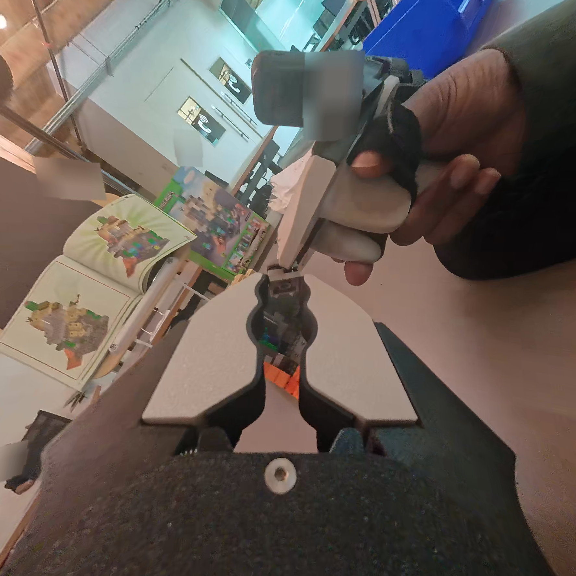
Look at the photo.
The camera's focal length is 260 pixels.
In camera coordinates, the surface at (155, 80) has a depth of 175in.
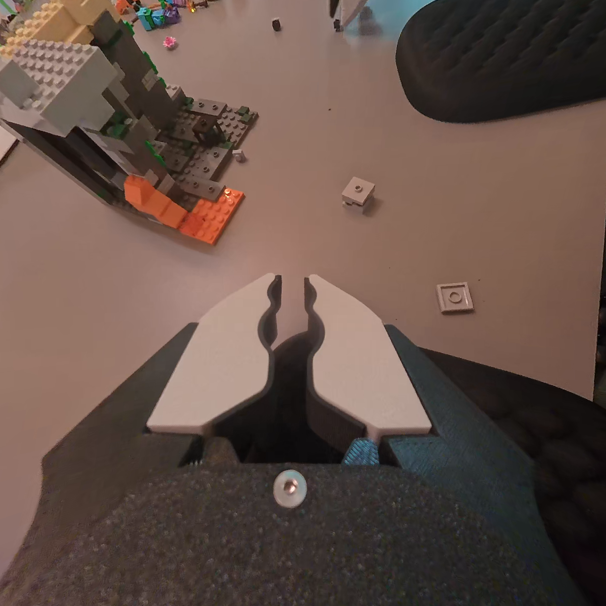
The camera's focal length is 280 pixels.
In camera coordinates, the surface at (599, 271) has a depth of 6in.
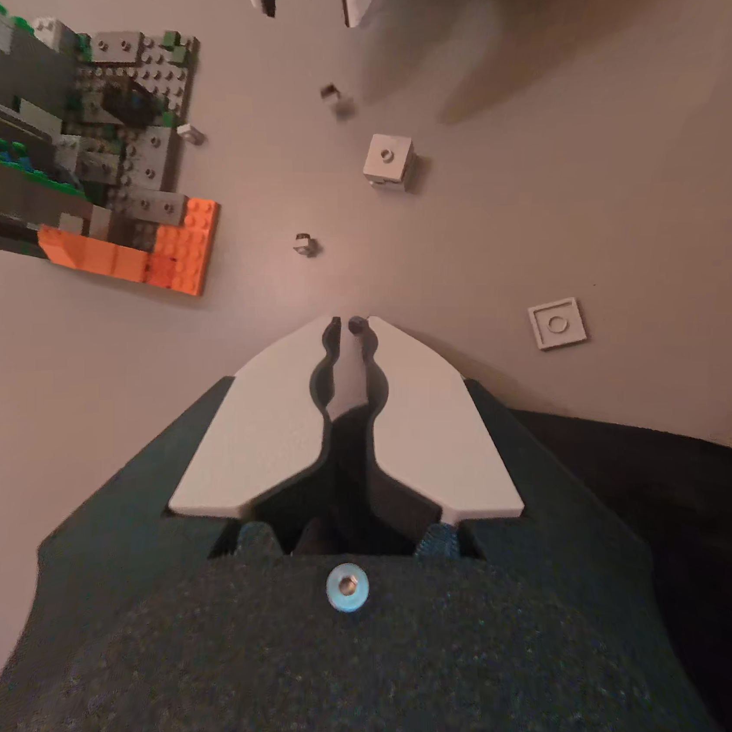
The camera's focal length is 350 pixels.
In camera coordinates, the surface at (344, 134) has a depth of 6in.
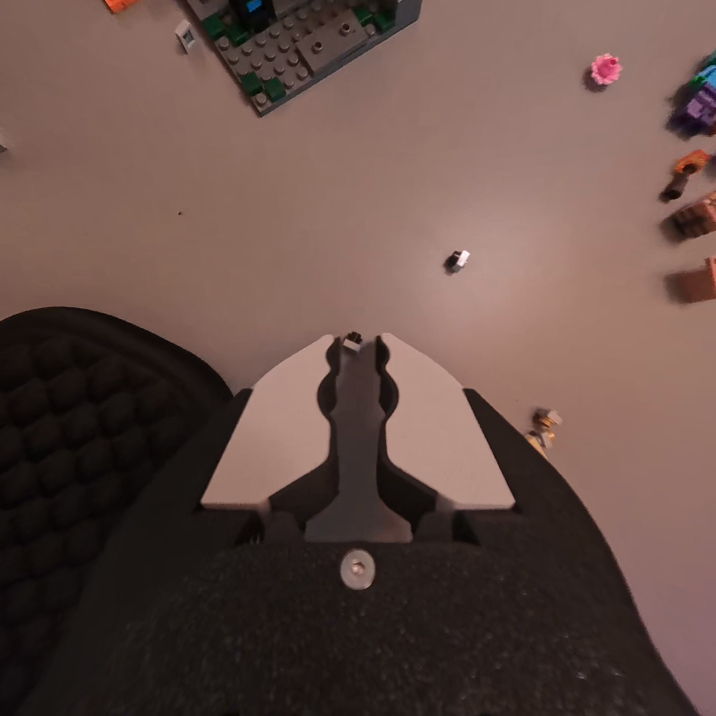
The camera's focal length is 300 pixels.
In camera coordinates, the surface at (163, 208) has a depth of 6in.
